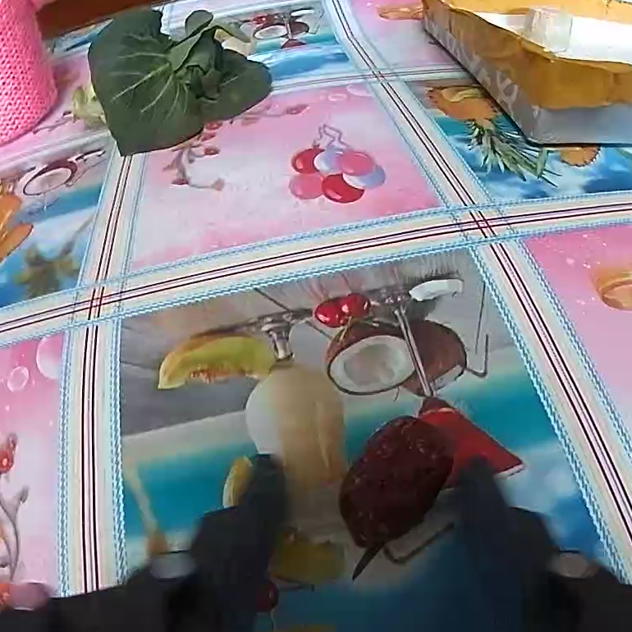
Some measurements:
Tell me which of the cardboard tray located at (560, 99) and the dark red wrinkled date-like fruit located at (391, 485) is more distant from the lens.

Checking the cardboard tray located at (560, 99) against the dark red wrinkled date-like fruit located at (391, 485), the farther from the camera turns out to be the cardboard tray.

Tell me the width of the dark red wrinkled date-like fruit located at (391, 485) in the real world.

The true width of the dark red wrinkled date-like fruit located at (391, 485) is 2.1 cm.

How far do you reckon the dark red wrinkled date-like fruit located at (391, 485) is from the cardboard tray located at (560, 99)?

The real-world distance between the dark red wrinkled date-like fruit located at (391, 485) and the cardboard tray located at (560, 99) is approximately 18.5 cm.

